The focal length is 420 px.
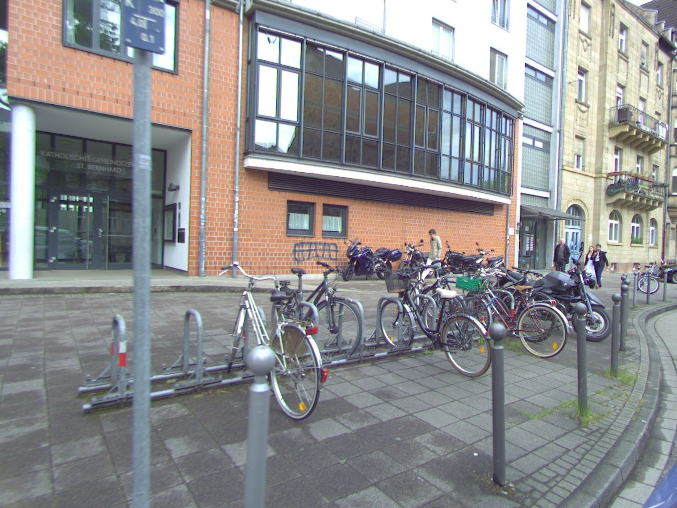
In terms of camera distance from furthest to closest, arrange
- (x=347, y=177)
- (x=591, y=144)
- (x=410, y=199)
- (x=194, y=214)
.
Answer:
1. (x=591, y=144)
2. (x=410, y=199)
3. (x=347, y=177)
4. (x=194, y=214)

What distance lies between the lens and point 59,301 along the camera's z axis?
24.7 ft

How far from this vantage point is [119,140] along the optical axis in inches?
483

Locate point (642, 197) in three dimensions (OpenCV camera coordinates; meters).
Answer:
(18.34, -3.25, 24.68)

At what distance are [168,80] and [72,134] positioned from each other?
40.1 feet

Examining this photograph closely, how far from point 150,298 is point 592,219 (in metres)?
23.7

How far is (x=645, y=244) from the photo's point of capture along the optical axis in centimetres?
2662

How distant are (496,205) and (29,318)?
1677 cm

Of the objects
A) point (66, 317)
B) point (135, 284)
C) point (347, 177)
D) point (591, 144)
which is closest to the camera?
point (66, 317)

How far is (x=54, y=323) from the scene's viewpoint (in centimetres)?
613

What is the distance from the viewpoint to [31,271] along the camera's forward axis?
36.7 ft

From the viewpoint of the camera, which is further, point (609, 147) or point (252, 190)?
point (609, 147)

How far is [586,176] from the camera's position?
74.7ft

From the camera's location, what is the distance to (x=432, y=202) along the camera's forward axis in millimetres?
16039

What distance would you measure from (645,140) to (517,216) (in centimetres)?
1350

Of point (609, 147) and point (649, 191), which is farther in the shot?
point (649, 191)

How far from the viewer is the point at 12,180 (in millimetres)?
9127

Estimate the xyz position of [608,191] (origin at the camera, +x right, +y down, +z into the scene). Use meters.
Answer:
(15.45, -3.45, 23.52)

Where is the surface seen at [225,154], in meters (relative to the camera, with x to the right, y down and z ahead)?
(-3.01, -2.58, 11.40)

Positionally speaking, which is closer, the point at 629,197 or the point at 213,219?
the point at 213,219

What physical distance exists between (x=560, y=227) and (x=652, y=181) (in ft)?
38.6

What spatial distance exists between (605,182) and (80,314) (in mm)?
25725

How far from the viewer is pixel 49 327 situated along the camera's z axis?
5.96 metres
